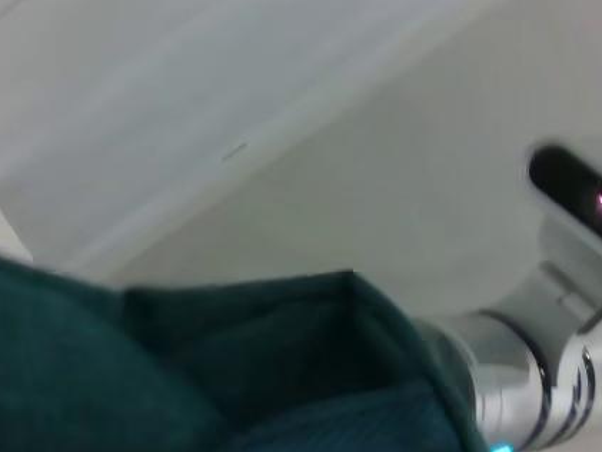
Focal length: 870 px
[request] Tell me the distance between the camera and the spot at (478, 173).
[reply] 1.65 m.
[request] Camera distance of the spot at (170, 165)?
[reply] 1.13 m.
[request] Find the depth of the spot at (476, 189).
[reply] 1.65 m.
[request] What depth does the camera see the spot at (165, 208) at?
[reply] 1.40 m.
